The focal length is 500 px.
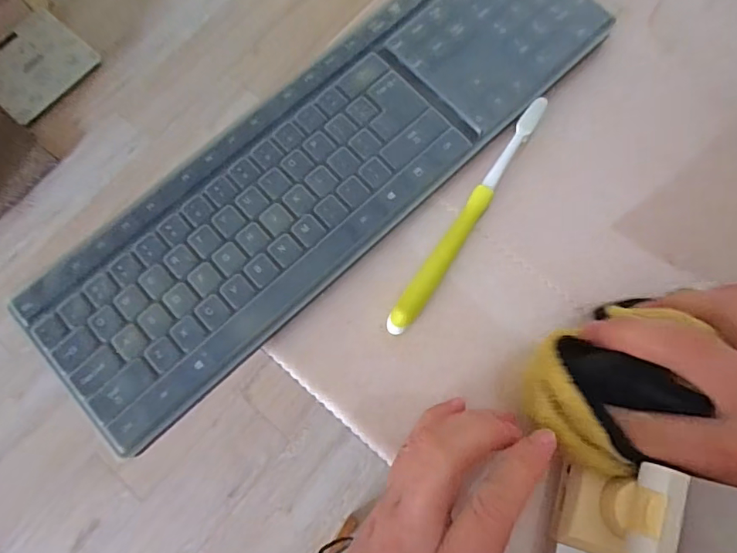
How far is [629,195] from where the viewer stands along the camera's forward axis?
13.19 inches

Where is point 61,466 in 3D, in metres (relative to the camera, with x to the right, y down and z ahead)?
(-0.637, 0.394, 1.029)

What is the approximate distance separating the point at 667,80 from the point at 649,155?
0.062 meters

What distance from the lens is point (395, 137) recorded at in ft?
1.057

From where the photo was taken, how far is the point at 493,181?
324mm

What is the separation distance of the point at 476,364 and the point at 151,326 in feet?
0.651

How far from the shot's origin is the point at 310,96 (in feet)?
1.082

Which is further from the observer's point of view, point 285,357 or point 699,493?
point 285,357

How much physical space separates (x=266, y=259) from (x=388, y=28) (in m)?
0.182

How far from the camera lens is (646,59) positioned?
0.359 meters

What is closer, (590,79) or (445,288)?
(445,288)

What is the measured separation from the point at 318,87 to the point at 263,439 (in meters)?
0.836

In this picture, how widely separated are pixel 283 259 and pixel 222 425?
0.830 meters

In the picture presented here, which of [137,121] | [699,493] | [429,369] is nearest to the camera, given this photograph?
[699,493]

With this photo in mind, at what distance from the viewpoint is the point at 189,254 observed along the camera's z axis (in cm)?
30.4

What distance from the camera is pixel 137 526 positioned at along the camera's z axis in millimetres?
984

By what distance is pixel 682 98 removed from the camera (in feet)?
1.152

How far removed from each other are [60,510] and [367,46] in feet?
3.646

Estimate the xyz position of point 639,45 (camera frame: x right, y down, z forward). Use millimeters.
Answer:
(196, -168, 361)

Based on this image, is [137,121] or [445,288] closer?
[445,288]

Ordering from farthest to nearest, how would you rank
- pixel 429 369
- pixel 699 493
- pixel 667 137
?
pixel 667 137 > pixel 429 369 > pixel 699 493

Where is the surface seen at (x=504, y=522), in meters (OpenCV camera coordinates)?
(0.061, 0.110, 0.224)

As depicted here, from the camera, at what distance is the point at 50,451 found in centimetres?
103.5
